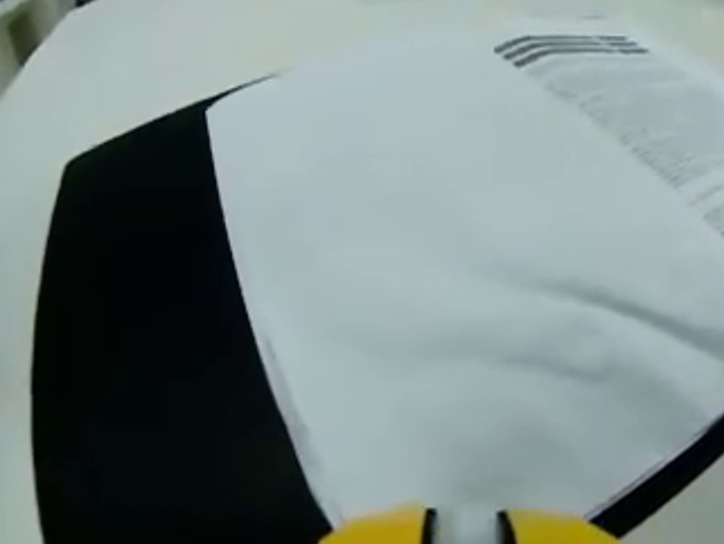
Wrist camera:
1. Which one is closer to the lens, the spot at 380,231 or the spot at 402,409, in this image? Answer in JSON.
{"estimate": "spot at 402,409"}
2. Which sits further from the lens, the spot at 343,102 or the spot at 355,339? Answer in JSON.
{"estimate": "spot at 343,102"}
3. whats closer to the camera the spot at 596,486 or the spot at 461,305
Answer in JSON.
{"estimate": "spot at 596,486"}
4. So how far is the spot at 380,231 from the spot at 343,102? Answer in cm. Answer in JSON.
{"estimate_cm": 11.1}
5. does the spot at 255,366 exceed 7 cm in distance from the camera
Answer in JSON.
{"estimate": true}
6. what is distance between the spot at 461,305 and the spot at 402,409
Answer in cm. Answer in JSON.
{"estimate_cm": 4.3}
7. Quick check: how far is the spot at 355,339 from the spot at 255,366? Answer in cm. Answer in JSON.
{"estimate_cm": 3.6}
